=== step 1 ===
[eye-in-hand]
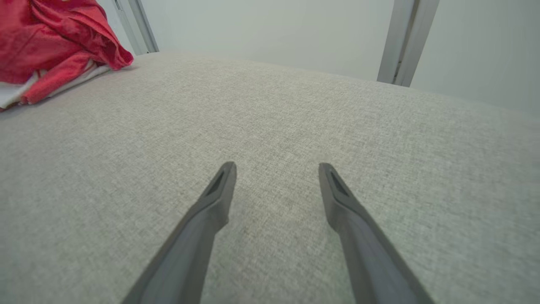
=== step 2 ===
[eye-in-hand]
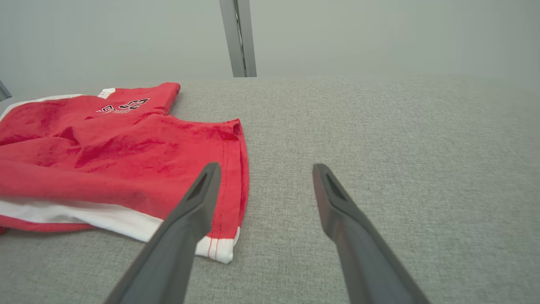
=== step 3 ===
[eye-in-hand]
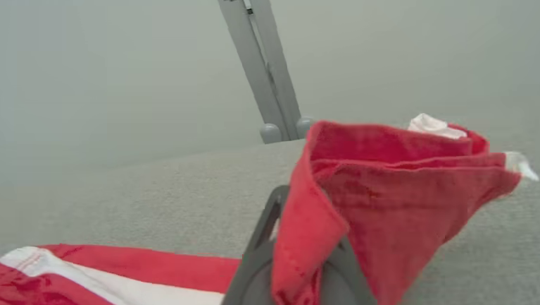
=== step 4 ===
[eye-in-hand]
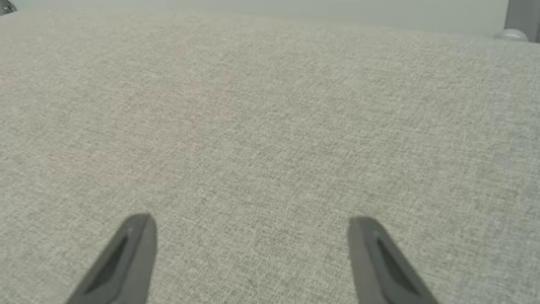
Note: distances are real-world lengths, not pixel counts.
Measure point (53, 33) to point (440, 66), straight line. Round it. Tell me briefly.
About 31 centimetres apart.

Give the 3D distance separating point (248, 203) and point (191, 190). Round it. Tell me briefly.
Estimated: 3 centimetres.

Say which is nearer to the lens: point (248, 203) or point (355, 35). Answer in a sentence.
Point (248, 203) sits closer.

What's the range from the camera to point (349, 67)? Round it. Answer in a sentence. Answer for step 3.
It's about 59 centimetres away.

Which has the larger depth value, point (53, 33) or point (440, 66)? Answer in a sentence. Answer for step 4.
Point (53, 33) is deeper.

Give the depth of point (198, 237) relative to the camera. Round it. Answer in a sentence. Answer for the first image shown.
I'd estimate 7 centimetres.

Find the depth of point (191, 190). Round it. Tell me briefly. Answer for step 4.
21 centimetres from the camera.

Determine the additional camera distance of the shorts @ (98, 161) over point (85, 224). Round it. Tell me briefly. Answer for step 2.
by 4 centimetres

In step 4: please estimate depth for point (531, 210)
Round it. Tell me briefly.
Somewhere near 18 centimetres.

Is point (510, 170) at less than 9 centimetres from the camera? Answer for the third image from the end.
No

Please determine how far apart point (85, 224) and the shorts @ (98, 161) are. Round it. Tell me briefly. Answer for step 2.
6 centimetres

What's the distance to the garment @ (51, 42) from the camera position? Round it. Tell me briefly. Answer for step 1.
Depth: 27 centimetres.

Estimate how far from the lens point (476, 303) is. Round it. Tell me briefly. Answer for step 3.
About 16 centimetres from the camera.

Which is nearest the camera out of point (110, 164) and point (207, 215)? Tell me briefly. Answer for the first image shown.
Point (207, 215), it seems.

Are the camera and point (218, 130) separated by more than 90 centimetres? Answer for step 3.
No

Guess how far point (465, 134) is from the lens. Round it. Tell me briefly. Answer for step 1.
Looks like 14 centimetres.

